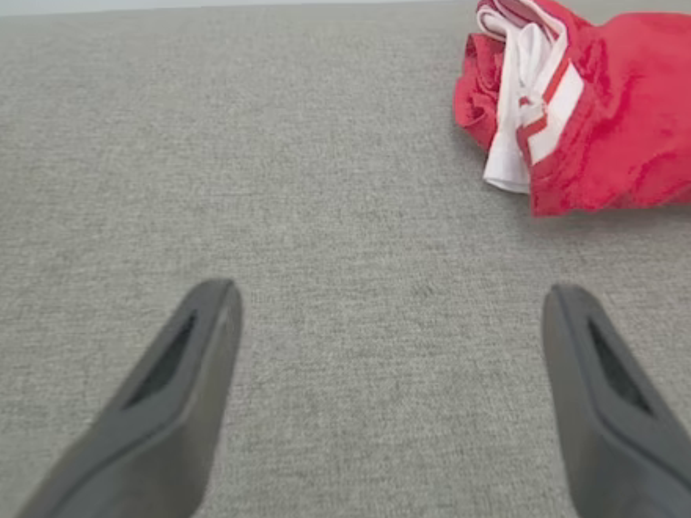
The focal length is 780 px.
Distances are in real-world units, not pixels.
1. What's the distance between point [167, 44] and point [19, 176]? Reply in plain English.
Somewhere around 13.6cm.
2. i need the depth for point [19, 176]
Reply in plain English.
Roughly 28.9cm from the viewpoint.
3. Quick sanity check: point [679, 510] more than 3cm out from the camera? Return a boolean.
True
4. what is distance of point [288, 380] to the camera
Reply in plain English.
Roughly 22.0cm.
5. Looking at this photo, what's the depth of point [456, 33]? Reply in plain English.
About 40.0cm from the camera.
6. whats closer to the camera point [552, 499] or point [106, 292]
Reply in plain English.
The nearer one is point [552, 499].
7. Would you say point [167, 44] sits under 60cm away from the camera? Return a boolean.
True
8. Using depth, how far is point [106, 292] from point [552, 499]? Reply in plain English.
It's about 14.2cm.
